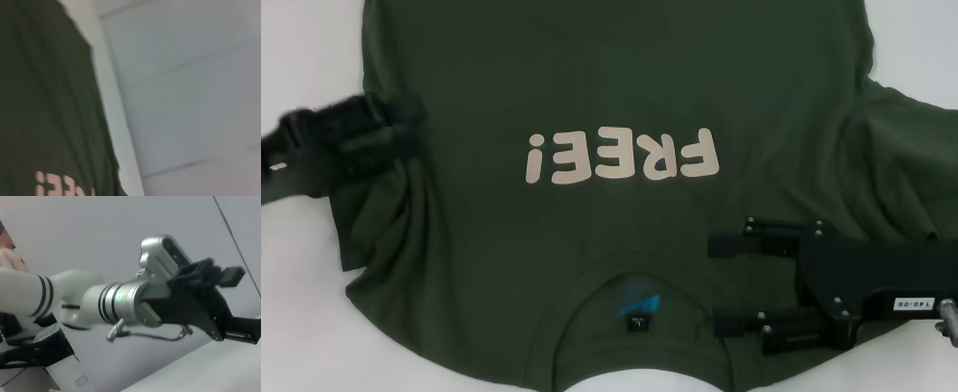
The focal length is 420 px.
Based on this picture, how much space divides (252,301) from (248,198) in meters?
0.22

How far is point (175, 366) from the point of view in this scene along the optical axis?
0.83m

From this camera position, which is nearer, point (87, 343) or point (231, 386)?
point (231, 386)

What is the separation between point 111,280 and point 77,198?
17.7 centimetres

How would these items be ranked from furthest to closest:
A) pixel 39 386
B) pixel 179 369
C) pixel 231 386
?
pixel 39 386
pixel 179 369
pixel 231 386

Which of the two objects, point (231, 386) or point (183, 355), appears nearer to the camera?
point (231, 386)

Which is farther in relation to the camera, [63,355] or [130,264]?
[63,355]

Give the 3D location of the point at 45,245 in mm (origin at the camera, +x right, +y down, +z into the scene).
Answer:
(-171, -98, 851)

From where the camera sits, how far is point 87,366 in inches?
34.90

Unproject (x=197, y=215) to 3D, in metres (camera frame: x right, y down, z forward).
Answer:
(0.140, -0.165, 0.869)

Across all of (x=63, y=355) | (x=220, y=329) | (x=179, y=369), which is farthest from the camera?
(x=63, y=355)

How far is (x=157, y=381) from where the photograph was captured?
80.5cm

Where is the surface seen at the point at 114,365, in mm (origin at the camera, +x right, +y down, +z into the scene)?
(-34, 152, 885)

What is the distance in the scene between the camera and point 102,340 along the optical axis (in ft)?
2.88

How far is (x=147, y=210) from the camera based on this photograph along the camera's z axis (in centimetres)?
85.9

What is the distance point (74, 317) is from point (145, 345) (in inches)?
13.05

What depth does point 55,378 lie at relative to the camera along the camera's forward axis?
70.01 inches

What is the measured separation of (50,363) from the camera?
1.81m

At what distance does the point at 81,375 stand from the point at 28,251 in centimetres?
101.7

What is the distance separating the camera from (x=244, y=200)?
2.869 feet

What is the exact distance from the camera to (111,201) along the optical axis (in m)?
0.85

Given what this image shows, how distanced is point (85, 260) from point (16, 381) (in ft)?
9.24

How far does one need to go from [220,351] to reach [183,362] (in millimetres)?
81
